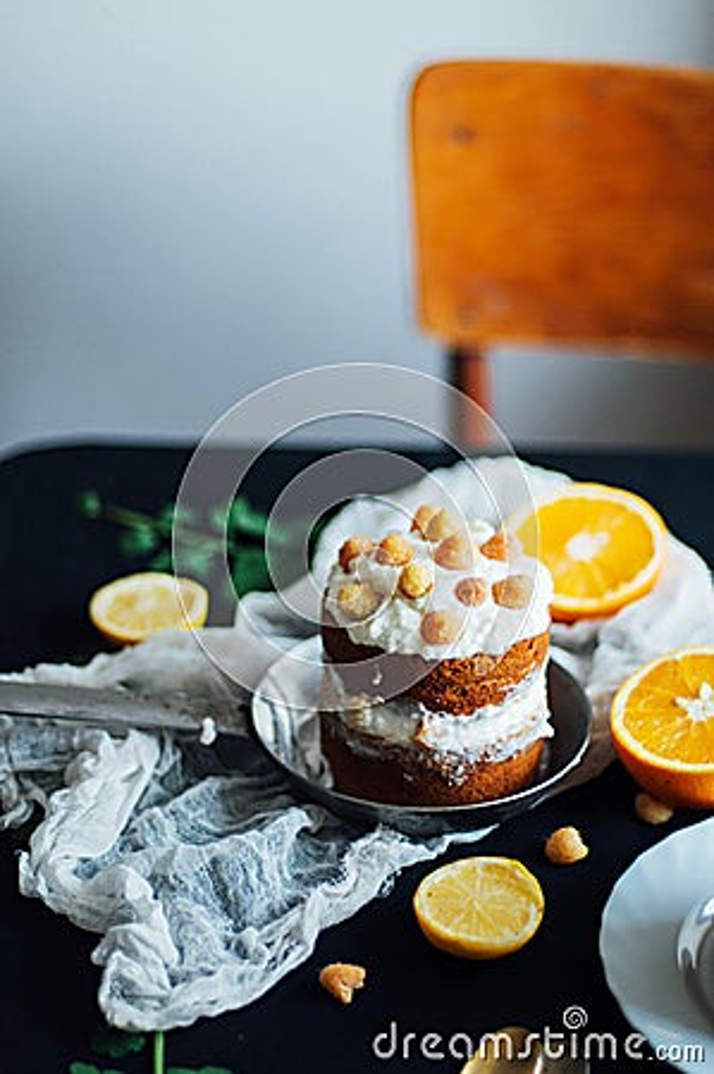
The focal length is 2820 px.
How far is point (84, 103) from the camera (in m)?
1.90
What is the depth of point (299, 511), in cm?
149.7
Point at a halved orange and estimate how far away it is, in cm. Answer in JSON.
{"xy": [595, 547], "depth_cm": 142.0}
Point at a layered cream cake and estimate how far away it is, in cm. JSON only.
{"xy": [435, 664], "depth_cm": 123.3}
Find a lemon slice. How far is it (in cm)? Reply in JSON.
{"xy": [478, 908], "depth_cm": 119.4}
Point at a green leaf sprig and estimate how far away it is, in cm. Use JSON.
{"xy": [199, 538], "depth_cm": 147.6}
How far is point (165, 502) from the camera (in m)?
1.51
